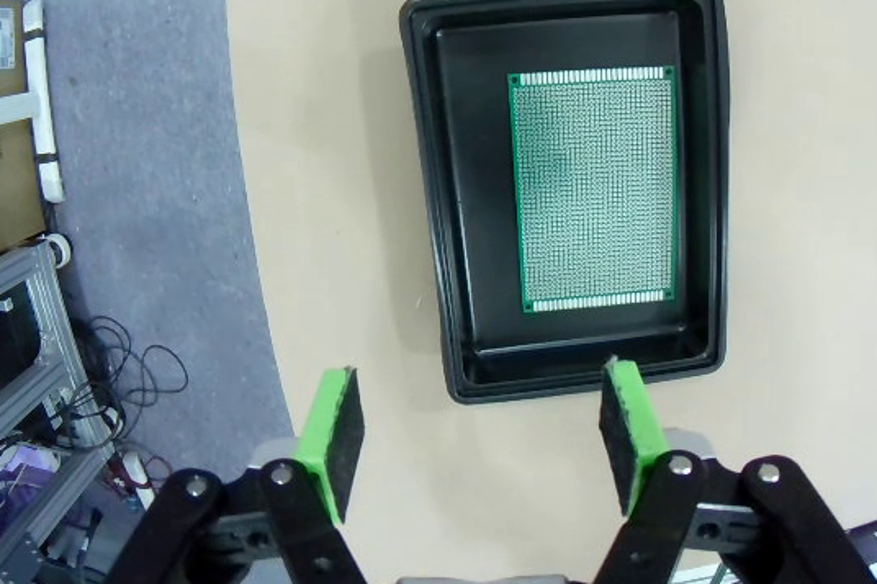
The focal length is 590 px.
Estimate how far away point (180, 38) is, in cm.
107.4
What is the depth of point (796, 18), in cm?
26.1
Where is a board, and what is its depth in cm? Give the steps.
Position in the image: (594, 190)
Edges: (590, 69), (605, 307)
Apparent size = sqrt((605 - 590)^2 + (307 - 69)^2) = 238 px
Actual size: about 12.0 cm
Depth = focal length * actual size / apparent size = 590 * 12.0 / 238 = 29.7 cm
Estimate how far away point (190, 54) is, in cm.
108.5
